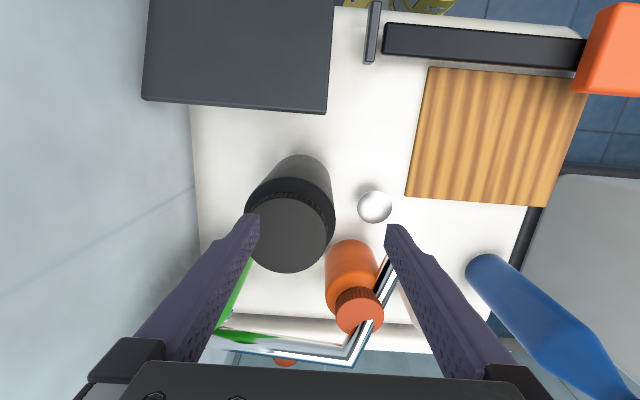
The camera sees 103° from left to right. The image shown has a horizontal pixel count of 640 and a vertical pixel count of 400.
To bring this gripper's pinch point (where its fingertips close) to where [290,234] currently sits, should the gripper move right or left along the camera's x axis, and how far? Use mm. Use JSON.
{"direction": "left", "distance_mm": 27}

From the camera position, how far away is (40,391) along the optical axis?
0.18 m

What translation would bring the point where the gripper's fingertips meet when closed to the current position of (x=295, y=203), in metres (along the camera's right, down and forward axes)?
(-0.022, -0.017, 0.045)

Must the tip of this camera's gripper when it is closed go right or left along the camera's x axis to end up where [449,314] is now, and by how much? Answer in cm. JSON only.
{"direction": "right", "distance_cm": 4.4}

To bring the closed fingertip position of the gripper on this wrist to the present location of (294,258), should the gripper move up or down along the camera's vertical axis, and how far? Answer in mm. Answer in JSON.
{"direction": "down", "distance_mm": 32}

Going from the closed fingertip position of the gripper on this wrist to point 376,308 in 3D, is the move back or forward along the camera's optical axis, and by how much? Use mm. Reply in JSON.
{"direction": "forward", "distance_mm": 140}

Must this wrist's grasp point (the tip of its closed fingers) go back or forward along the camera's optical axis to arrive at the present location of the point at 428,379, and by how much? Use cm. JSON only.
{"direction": "back", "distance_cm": 11.1}

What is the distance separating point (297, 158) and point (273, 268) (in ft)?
0.52

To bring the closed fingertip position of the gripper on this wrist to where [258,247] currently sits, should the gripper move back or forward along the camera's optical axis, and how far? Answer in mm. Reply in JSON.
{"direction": "forward", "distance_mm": 59}

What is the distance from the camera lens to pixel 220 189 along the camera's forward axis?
397 mm

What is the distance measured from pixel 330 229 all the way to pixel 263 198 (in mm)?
71

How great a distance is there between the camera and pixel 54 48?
0.18 meters

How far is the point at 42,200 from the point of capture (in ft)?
0.57

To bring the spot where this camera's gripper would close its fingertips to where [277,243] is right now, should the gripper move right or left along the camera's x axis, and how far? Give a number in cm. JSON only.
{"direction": "left", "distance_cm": 3.9}

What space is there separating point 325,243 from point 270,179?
3.11 inches

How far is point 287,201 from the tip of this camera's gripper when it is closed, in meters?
0.06

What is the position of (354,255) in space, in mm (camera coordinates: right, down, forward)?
(49, 79, 369)

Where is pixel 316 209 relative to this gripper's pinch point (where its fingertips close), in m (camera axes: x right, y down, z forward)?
(-0.005, -0.012, 0.050)

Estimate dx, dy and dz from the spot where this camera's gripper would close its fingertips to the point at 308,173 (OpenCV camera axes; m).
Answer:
(-0.014, -0.047, 0.102)

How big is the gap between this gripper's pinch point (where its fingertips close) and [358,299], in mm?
173
